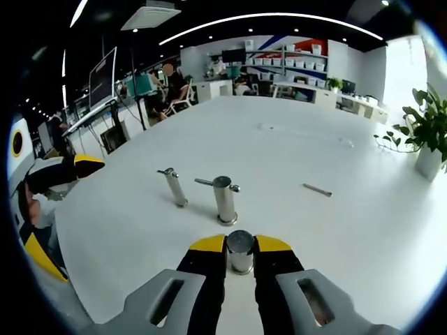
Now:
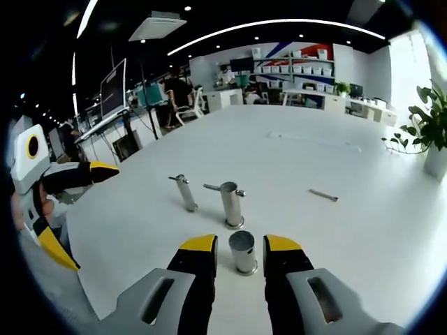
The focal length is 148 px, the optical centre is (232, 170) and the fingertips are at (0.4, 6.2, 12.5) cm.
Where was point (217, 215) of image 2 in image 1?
[209, 211]
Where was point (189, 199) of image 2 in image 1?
[179, 194]
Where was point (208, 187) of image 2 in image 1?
[200, 181]
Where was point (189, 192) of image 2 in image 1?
[179, 186]
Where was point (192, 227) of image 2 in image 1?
[182, 223]
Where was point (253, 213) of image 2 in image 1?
[245, 207]
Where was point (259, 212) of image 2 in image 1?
[251, 206]
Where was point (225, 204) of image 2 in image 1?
[218, 200]
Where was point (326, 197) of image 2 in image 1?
[320, 192]
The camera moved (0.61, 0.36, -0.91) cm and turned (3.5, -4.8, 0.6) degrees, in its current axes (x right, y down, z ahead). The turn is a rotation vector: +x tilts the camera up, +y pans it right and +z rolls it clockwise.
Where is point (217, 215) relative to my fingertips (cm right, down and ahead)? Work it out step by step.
In image 1: (209, 211)
Lens distortion: small
With the camera's turn undone = (209, 211) rotated by (-3.5, 4.8, -0.6) degrees = (222, 221)
Parallax in y = 221 - 215 = 6 px, too small to triangulate
Depth by eye ≈ 20.8 cm
Right of the camera ≈ -2.2 cm
Down from the camera ≈ 6.6 cm
From the fingertips = (right, down, depth) - fingertips = (-2.2, 6.6, 20.8) - (0.4, 6.2, 12.5) = (-2.6, 0.4, 8.3) cm
Between the fingers? no
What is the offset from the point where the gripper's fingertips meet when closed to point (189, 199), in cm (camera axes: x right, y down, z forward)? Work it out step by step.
In image 1: (179, 194)
Lens distortion: small
With the camera's turn undone = (179, 194) rotated by (-3.5, 4.8, -0.6) degrees = (192, 203)
Parallax in y = 203 - 199 = 4 px, too small to triangulate
Depth by eye ≈ 20.3 cm
Right of the camera ≈ -6.2 cm
Down from the camera ≈ 4.2 cm
From the fingertips = (right, down, depth) - fingertips = (-6.2, 4.2, 20.3) - (0.4, 6.2, 12.5) = (-6.6, -2.0, 7.8) cm
Between the fingers? no
